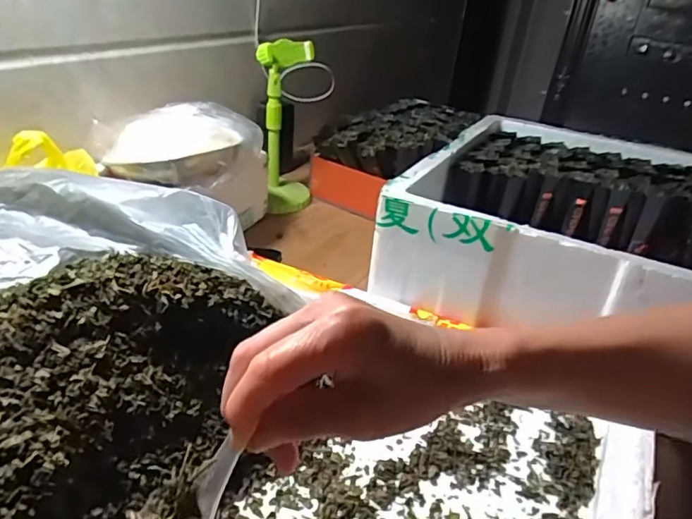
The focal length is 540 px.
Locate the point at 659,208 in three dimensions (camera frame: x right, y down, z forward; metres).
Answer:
(0.400, -0.065, 0.685)

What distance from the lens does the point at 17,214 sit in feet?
1.554

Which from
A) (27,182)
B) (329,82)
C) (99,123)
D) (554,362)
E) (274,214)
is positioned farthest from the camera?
(329,82)

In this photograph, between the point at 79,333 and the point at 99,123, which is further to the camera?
the point at 99,123

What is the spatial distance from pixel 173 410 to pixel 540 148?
0.685 meters

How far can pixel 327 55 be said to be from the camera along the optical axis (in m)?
1.299

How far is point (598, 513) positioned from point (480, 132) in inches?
23.52

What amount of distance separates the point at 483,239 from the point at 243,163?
0.351m

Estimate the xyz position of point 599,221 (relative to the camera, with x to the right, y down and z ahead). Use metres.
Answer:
(0.335, -0.050, 0.707)

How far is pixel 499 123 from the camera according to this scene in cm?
90.8

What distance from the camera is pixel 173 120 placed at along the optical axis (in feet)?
2.320

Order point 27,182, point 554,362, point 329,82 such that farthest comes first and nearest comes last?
point 329,82, point 27,182, point 554,362

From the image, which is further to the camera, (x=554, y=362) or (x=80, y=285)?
(x=80, y=285)

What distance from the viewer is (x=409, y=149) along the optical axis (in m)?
0.839

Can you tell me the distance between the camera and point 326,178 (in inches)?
36.06

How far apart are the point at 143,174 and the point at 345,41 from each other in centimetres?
79.8

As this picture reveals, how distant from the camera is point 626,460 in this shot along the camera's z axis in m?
0.413

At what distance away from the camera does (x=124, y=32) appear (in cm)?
71.8

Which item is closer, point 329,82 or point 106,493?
point 106,493

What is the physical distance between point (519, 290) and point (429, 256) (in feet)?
0.308

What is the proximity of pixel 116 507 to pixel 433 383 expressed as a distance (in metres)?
0.224

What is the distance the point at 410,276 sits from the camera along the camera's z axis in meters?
0.565

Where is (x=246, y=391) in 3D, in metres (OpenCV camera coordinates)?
(-0.042, 0.055, 0.226)
